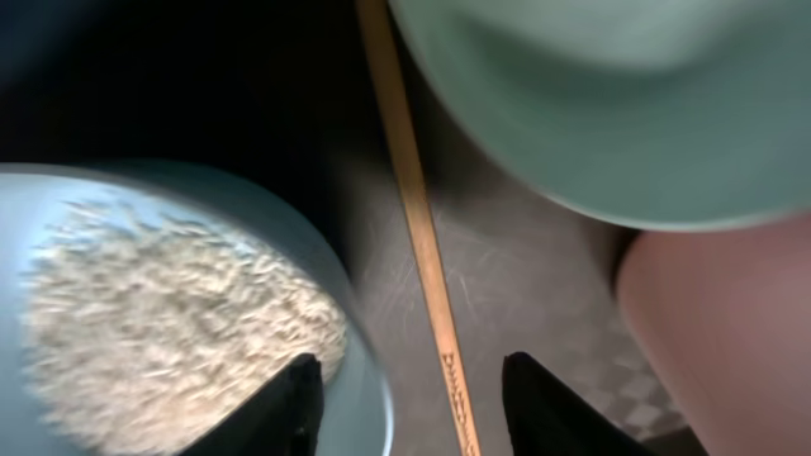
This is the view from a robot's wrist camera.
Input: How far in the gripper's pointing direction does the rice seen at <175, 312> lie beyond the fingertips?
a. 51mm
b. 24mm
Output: b. 24mm
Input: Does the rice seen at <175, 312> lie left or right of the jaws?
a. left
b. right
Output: a. left
